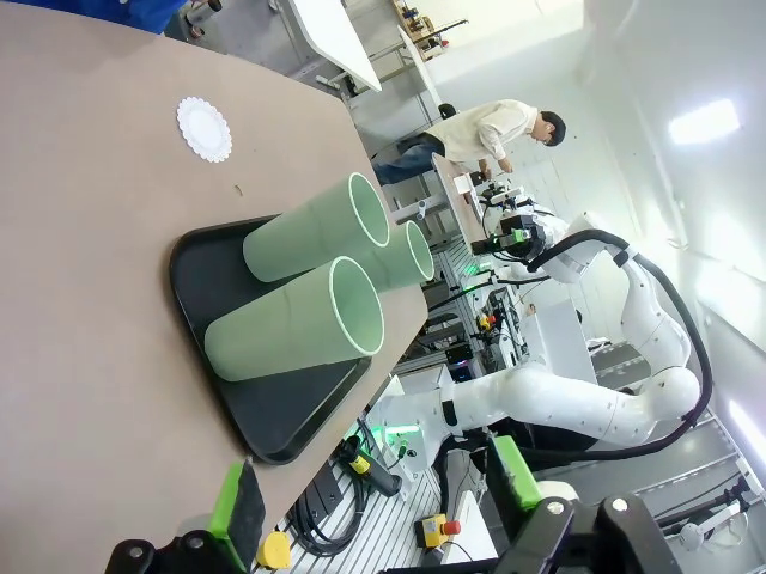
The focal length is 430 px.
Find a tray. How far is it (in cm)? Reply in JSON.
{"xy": [275, 411], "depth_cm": 44.1}
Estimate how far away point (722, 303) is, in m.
2.98
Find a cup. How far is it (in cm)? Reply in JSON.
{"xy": [341, 221], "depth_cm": 41.8}
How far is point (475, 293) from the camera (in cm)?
241.7
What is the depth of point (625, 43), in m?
3.01
